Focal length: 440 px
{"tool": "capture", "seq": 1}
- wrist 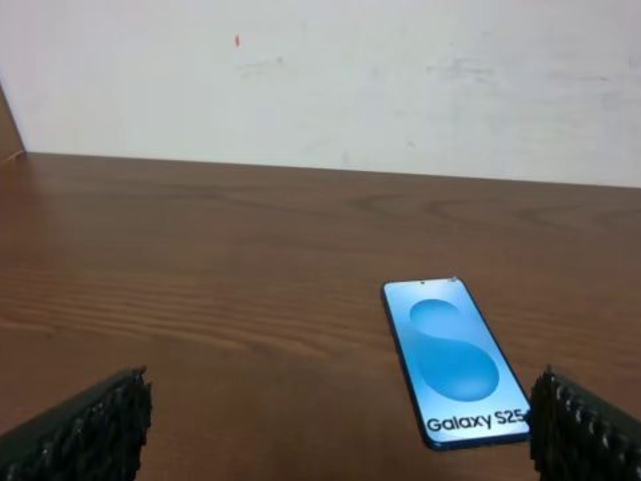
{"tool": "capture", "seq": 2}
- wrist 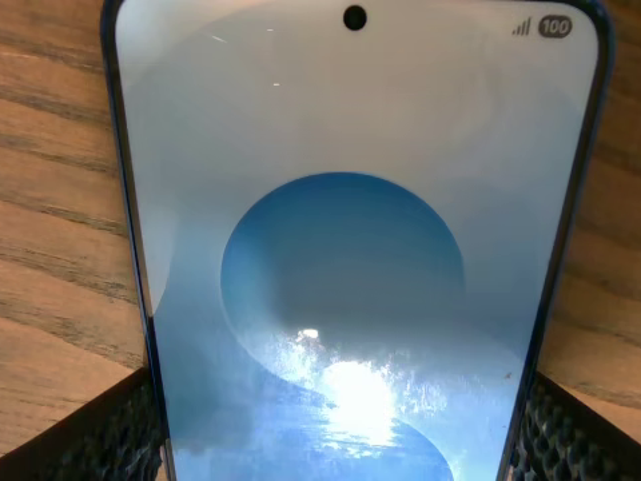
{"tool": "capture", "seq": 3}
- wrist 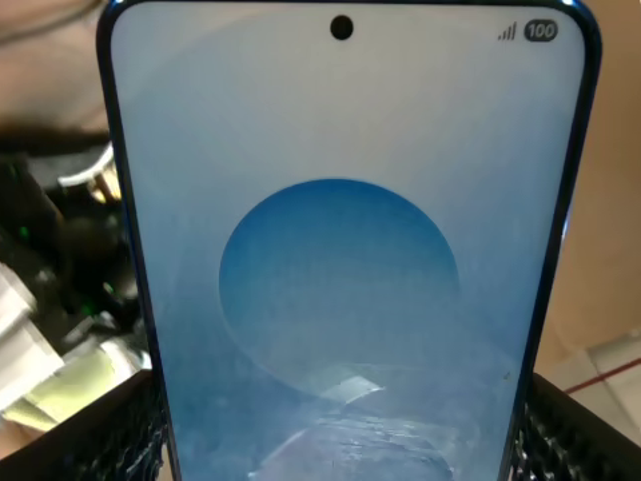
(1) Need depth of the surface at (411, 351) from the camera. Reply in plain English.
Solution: That's 8.4 centimeters.
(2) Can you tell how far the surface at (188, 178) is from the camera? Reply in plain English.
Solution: 7.5 centimeters, roughly.
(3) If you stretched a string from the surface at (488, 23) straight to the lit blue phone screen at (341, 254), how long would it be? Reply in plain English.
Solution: Around 4.3 centimeters, point to point.
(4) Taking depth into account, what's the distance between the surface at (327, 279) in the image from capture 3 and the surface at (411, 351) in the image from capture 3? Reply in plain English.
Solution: 2.2 centimeters or so.
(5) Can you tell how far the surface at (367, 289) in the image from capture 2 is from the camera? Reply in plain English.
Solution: The surface at (367, 289) in the image from capture 2 sits about 7.8 centimeters away.
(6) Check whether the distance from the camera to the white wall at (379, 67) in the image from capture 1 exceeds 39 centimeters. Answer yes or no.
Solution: Yes
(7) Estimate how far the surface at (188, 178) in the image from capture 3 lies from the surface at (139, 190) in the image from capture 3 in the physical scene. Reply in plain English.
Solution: It comes to 0.9 centimeters.
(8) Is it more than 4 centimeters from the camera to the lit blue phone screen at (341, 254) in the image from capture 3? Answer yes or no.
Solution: Yes
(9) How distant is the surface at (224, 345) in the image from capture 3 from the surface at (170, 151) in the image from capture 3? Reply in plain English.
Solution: Approximately 3.8 centimeters.
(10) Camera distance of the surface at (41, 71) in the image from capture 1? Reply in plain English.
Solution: It's roughly 61.5 centimeters from the lens.
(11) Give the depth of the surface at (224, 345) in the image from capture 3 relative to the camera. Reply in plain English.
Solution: 8.5 centimeters.
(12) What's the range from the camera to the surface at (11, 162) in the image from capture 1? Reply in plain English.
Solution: Maybe 65.4 centimeters.
